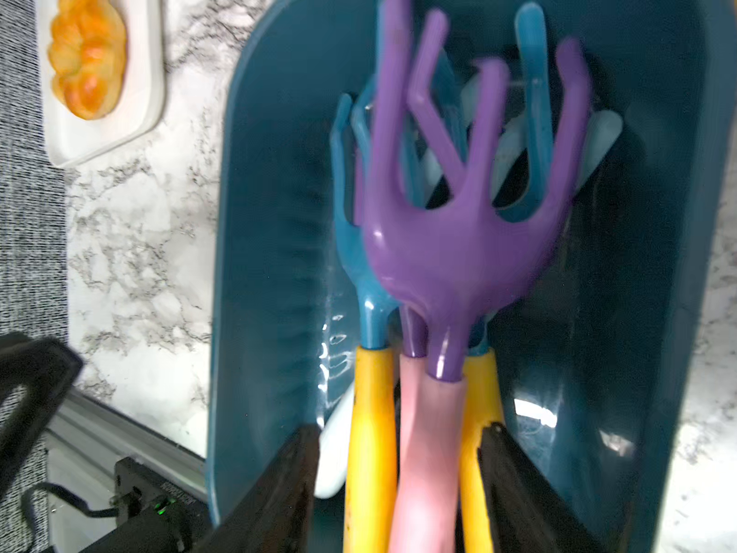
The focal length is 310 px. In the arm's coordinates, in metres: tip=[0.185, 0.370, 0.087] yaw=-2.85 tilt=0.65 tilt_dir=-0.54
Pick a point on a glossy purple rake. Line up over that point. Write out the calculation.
Glossy purple rake: pixel (457, 261)
Going straight down, the gripper lands at: (466, 373)
Gap right in the picture ~ 0.015 m (as if seen from straight overhead; perspective puts the point's pixel left of the landing spot)
Gap up in the picture ~ 0.053 m
Picture right, in the arm's axes = (cos(yaw), sin(yaw)) = (cos(-2.85), sin(-2.85)) = (-0.958, -0.287)
Picture up, in the arm's axes = (-sin(yaw), cos(yaw)) = (0.287, -0.958)
Move = gap right * picture right + gap up * picture up = 0.015 * (-0.958, -0.287) + 0.053 * (0.287, -0.958) = (0.001, -0.055) m
New position = tip + move = (0.185, 0.370) + (0.001, -0.055) = (0.186, 0.315) m
Distance to move = sqrt(0.001**2 + (-0.055)**2) = 0.055 m
Lined up to begin with (within 0.02 m)? 0.055 >= 0.02, so no
